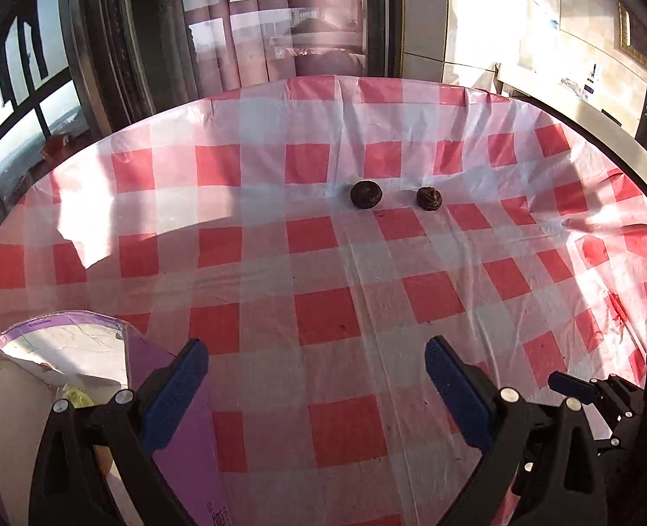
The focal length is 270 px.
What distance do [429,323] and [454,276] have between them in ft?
0.232

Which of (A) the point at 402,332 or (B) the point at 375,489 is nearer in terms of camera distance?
(B) the point at 375,489

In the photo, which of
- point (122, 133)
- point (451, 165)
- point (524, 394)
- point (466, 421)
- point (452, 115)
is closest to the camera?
point (466, 421)

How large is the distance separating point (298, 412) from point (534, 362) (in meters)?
0.243

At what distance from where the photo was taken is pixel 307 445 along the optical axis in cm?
17.5

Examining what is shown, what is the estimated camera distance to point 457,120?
310mm

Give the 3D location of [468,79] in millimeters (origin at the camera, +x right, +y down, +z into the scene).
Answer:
(301, -378, 394)

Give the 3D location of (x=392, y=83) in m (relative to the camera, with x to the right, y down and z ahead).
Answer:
(0.087, -0.223, 0.269)

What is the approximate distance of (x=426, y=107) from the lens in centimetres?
29.4

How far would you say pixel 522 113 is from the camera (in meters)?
0.299

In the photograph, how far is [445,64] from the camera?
1.142ft

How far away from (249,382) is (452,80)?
22.66 inches

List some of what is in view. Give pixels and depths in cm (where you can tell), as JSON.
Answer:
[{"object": "purple box", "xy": [176, 443]}, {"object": "red-and-white checked plastic cloth", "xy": [318, 284], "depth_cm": 27.5}]

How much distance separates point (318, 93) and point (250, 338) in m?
0.273

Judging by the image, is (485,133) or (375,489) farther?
(485,133)

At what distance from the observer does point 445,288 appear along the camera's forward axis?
0.265 meters

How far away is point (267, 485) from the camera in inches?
5.97

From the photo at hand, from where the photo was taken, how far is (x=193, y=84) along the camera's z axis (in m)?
0.408
